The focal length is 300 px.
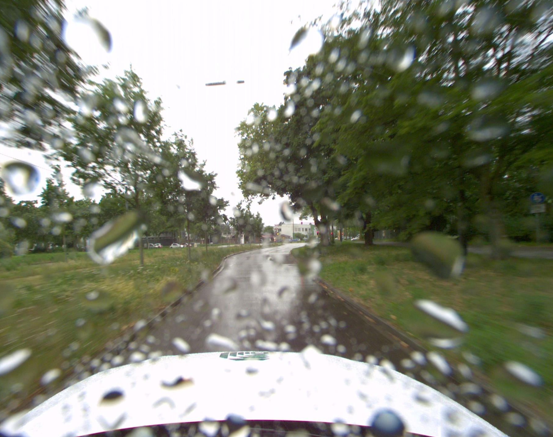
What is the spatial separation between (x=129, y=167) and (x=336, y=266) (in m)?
9.14

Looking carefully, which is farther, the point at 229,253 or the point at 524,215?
the point at 229,253

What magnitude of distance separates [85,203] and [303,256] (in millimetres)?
50234

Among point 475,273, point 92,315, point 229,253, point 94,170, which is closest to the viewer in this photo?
point 92,315

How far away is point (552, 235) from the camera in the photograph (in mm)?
17625

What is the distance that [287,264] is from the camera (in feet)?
60.9

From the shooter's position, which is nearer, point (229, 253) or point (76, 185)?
point (76, 185)

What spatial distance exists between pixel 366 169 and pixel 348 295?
4656 mm

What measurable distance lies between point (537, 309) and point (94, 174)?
1082 cm

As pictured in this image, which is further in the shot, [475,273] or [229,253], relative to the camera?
[229,253]

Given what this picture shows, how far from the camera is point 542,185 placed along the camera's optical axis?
19.0 metres

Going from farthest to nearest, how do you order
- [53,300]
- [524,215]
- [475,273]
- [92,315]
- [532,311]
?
1. [524,215]
2. [475,273]
3. [53,300]
4. [532,311]
5. [92,315]

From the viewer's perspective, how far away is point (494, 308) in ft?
17.1

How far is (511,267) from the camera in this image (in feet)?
25.2

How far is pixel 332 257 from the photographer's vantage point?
61.5 feet

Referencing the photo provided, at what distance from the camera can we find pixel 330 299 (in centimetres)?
762

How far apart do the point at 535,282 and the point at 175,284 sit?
773 cm

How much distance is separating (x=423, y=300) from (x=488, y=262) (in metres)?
4.31

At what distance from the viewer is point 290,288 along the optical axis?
9.30 metres

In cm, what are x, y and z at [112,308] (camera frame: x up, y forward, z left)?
(-157, 486, 290)

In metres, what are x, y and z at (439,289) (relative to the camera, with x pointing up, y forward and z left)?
(-1.61, 7.17, -3.61)

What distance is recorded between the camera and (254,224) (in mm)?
50088

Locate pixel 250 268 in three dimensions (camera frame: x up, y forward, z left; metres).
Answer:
(-2.70, 15.87, 1.45)
